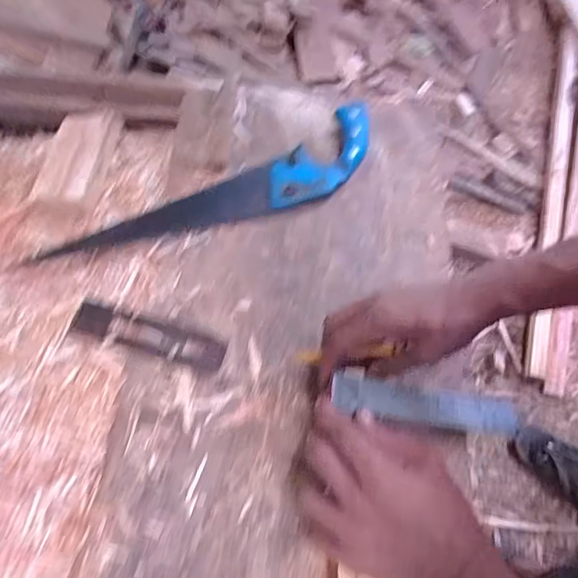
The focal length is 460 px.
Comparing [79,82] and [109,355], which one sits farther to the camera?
[79,82]

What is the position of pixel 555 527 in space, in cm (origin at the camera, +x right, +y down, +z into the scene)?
(61.1, 54.7, 104.4)

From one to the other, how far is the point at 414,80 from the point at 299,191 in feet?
3.932

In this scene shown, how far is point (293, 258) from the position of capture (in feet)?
1.760

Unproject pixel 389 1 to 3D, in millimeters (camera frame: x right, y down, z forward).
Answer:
(358, -1026, 1626)

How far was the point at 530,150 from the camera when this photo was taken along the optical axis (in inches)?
58.73

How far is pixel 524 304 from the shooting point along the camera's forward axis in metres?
0.376

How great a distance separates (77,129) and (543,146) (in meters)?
1.483

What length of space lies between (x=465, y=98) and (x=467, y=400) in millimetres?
976

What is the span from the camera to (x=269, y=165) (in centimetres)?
57.5

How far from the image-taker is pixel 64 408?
47.0 centimetres

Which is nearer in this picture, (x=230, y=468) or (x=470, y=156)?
(x=230, y=468)

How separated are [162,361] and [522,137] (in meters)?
1.510

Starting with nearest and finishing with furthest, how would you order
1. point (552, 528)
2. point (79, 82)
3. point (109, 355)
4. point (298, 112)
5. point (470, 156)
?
point (109, 355)
point (298, 112)
point (79, 82)
point (552, 528)
point (470, 156)

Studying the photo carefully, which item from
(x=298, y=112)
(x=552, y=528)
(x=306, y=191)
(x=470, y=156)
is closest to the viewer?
(x=306, y=191)

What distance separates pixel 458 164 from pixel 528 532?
38.87 inches

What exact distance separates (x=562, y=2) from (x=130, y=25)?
1663 mm

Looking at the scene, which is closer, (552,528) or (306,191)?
(306,191)

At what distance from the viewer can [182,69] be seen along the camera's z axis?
3.859 feet

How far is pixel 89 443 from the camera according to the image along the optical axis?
45.8 cm

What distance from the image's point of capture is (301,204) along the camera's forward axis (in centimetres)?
55.8

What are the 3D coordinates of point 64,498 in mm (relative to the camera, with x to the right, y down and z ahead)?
(-212, 197, 430)

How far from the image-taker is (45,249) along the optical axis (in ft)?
1.801
